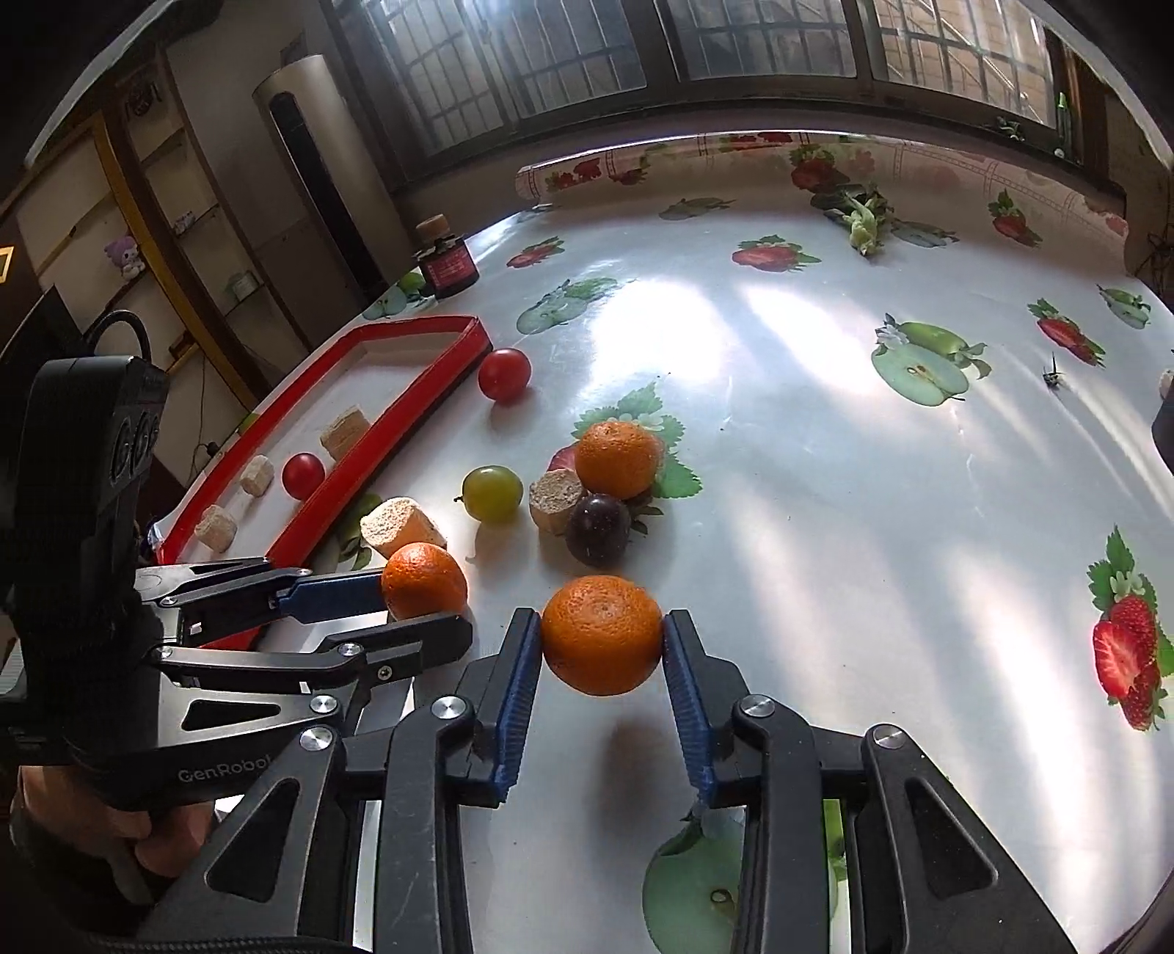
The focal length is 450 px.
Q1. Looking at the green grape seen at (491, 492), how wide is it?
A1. 2.7 cm

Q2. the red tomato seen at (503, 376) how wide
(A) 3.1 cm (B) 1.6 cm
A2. (A)

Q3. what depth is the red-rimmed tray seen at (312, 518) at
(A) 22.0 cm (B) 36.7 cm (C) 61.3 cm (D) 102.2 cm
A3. (A)

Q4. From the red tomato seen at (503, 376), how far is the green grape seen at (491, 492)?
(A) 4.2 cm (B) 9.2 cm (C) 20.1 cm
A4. (B)

